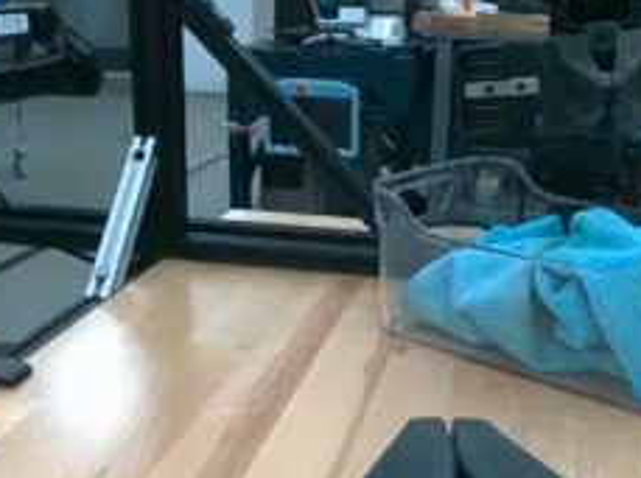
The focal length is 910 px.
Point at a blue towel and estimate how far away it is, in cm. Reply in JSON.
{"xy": [592, 294], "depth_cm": 53.3}
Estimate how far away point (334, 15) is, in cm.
267.4
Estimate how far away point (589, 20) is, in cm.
58.3
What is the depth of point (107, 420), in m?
0.507
